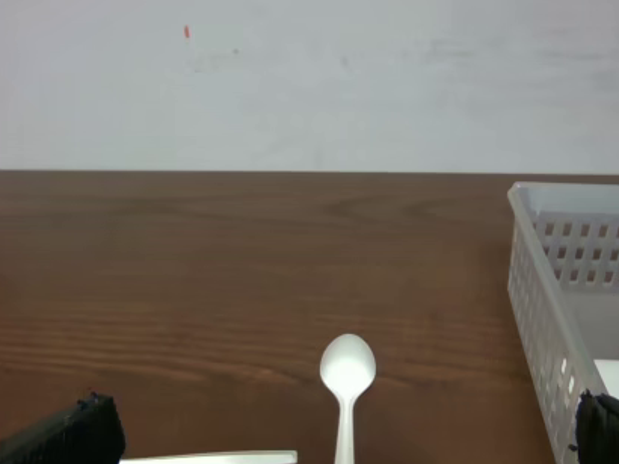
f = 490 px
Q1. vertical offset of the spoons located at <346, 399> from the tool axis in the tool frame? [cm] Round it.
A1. Go 15 centimeters down.

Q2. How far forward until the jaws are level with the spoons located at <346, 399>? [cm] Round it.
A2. Around 16 centimeters to go.

